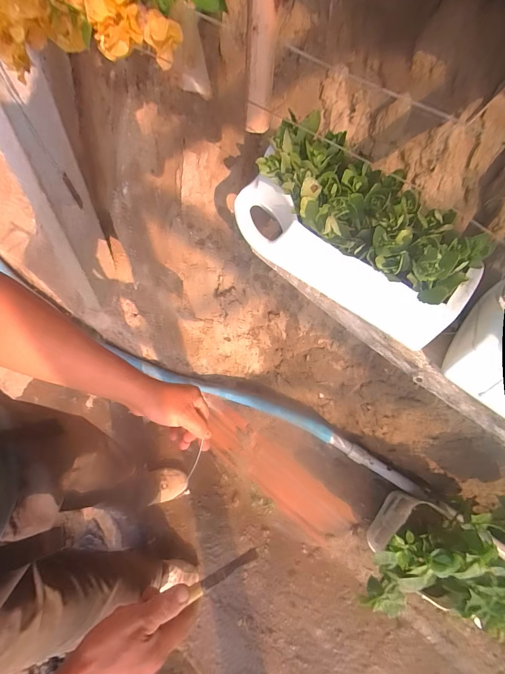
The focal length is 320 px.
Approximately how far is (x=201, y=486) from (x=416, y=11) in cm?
128.3

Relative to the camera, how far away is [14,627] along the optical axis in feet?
1.444

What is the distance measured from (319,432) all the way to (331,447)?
0.361 ft

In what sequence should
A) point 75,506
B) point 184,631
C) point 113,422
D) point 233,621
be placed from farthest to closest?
point 113,422 > point 233,621 > point 75,506 > point 184,631

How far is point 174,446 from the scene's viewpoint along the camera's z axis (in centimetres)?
124.3

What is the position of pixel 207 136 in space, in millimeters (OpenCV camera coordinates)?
(-98, -439, 708)

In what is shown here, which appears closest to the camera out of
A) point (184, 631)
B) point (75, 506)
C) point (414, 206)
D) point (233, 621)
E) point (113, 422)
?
point (184, 631)

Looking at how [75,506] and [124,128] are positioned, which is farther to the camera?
[124,128]

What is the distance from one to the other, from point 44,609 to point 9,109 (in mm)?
925

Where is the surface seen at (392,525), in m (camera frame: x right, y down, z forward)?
(0.337, 0.454, 0.776)

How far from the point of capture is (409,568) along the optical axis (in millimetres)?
654

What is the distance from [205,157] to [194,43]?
297mm

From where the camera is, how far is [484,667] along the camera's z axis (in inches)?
37.33

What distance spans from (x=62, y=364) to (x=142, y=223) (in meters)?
0.650

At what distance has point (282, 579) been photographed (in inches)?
40.70

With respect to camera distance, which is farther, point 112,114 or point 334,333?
point 112,114

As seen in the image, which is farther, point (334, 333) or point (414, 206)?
point (334, 333)

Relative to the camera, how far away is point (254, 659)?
95.4 centimetres

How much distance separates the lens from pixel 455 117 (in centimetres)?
48.4

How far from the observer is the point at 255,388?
104.7 centimetres

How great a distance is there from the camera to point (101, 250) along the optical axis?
1.055 metres

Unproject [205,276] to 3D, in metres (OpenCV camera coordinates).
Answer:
(-0.135, -0.173, 0.920)
